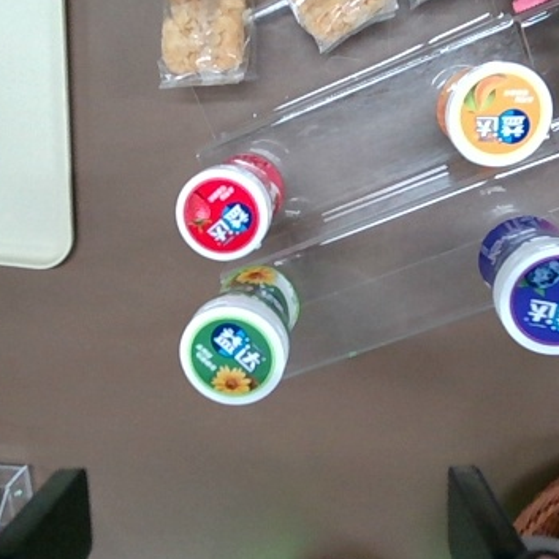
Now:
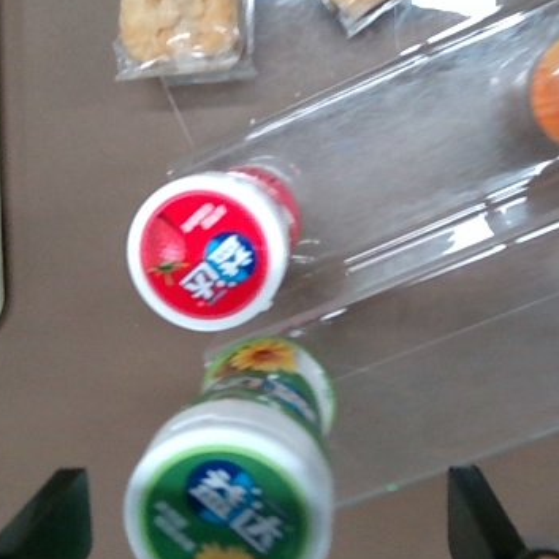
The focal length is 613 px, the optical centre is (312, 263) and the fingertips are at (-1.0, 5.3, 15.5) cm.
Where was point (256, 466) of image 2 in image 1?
[248, 327]
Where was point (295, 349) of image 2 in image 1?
[275, 272]
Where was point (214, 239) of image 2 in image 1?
[227, 206]
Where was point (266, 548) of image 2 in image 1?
[252, 369]
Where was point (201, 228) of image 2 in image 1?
[220, 200]
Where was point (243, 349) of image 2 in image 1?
[243, 271]
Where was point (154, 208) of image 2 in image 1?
[191, 187]
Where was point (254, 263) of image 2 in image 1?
[250, 221]
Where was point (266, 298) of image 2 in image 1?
[258, 241]
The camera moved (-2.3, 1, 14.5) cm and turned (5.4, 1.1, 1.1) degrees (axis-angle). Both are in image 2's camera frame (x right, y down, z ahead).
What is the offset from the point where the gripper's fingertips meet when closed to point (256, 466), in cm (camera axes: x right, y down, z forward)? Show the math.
Same point in image 1: (248, 327)
Lens distortion: small
Corrected for the turn = (248, 327) rotated by (-5.4, -1.1, -1.1) degrees = (237, 388)
Disparity in y = 388 - 466 = -78 px
Pixels from centre = 388 - 263 = 125 px
Depth = (focal length * move down - pixels from centre * move ahead) / disparity = (613 * 1 - 125 * 14.5) / (-78) = (613 - 1812.5) / (-78) = -1199.5 / (-78) = 15.4 cm
Right of the camera = (x - centre x) * depth / focal length = (256 - 312) * 15.4 / 613 = -1.4 cm
Down from the camera = (y - centre y) * depth / focal length = (466 - 263) * 15.4 / 613 = 5.1 cm
Offset = (right, down, depth) - fingertips = (-1.4, 5.1, 15.4) - (-1.0, 5.3, 15.5) = (-0.4, -0.2, -0.1) cm
Between the fingers? yes
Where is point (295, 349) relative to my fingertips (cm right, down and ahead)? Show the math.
Same point in image 1: (275, 272)
Lens distortion: small
Corrected for the turn = (275, 272) rotated by (-5.4, -1.1, -1.1) degrees = (264, 331)
Disparity in x = 264 - 295 = -31 px
Pixels from centre = 264 - 312 = -48 px
Depth = (focal length * move right - pixels from centre * move ahead) / disparity = (613 * (-2.3) - (-48) * 14.5) / (-31) = (-1409.9 - (-696)) / (-31) = -713.9 / (-31) = 23.0 cm
Right of the camera = (x - centre x) * depth / focal length = (295 - 312) * 23.0 / 613 = -0.6 cm
Down from the camera = (y - centre y) * depth / focal length = (349 - 263) * 23.0 / 613 = 3.2 cm
Offset = (right, down, depth) - fingertips = (-0.6, 3.2, 23.0) - (-1.0, 5.3, 15.5) = (0.4, -2.1, 7.5) cm
Between the fingers? no
